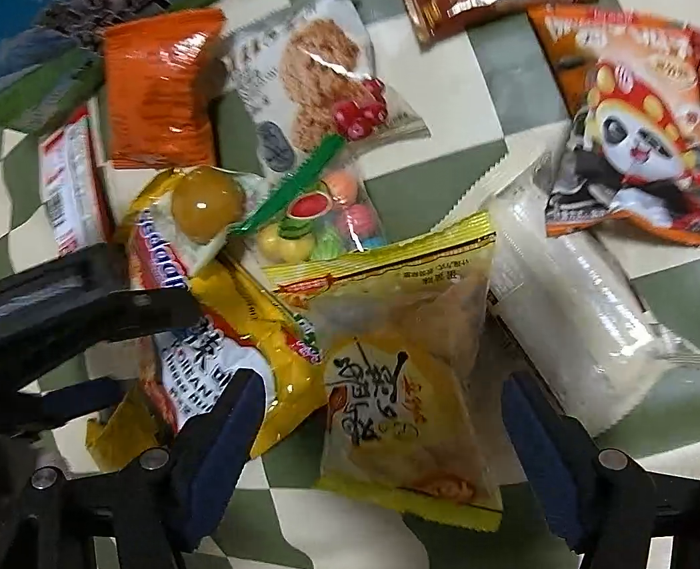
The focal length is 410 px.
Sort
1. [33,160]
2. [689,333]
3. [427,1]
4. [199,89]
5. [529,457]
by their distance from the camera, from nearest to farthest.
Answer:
[529,457] < [689,333] < [427,1] < [199,89] < [33,160]

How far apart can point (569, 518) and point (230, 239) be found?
6.81 inches

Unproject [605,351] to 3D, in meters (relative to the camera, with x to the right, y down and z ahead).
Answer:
(0.092, 0.026, 0.128)

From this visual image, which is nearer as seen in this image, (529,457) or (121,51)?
(529,457)

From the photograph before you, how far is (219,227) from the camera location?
0.183 meters

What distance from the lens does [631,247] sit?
0.134m

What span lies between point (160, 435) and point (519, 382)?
228mm

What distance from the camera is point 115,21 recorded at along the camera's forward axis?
0.565 feet

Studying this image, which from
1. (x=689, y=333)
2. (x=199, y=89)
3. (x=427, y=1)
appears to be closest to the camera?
(x=689, y=333)

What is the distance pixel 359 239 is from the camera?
170 mm

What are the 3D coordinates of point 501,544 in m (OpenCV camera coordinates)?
(0.069, 0.126, 0.159)

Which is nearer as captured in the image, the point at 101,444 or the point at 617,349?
the point at 617,349

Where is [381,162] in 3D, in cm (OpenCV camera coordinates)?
(1.3, -5.3, 17.5)

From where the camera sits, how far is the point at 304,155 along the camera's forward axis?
17.7 centimetres

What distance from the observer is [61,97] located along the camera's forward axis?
21.4 cm

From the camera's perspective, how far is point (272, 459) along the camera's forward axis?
20.8 centimetres

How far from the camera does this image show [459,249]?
0.136 m

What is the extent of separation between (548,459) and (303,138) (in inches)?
6.23

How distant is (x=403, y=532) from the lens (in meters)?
0.178

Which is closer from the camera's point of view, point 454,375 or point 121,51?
point 454,375

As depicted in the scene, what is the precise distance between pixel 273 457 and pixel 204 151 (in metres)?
0.165

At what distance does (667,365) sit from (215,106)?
0.822ft

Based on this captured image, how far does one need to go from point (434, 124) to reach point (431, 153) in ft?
0.043
